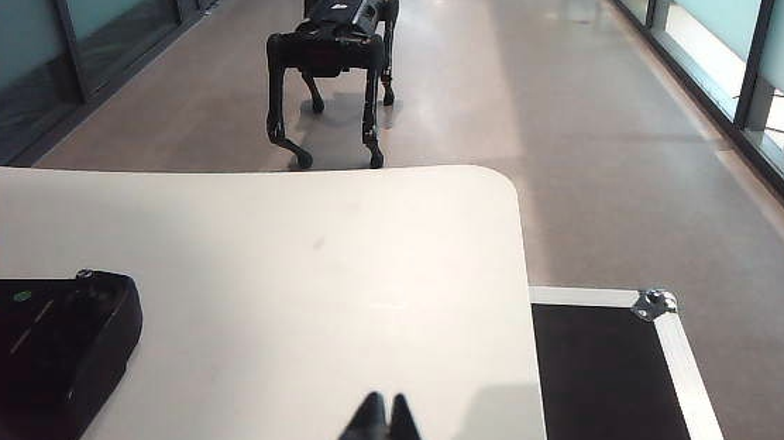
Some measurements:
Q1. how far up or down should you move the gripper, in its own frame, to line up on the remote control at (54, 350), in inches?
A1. Down by 7.8 in

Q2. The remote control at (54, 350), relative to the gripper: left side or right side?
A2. Left

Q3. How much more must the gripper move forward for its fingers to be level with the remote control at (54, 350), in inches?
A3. 7.1 in

